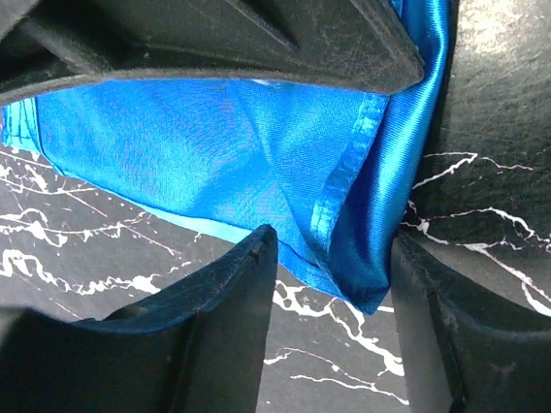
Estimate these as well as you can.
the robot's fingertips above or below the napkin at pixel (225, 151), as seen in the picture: below
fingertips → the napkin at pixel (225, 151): 61 mm
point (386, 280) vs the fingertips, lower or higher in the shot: lower
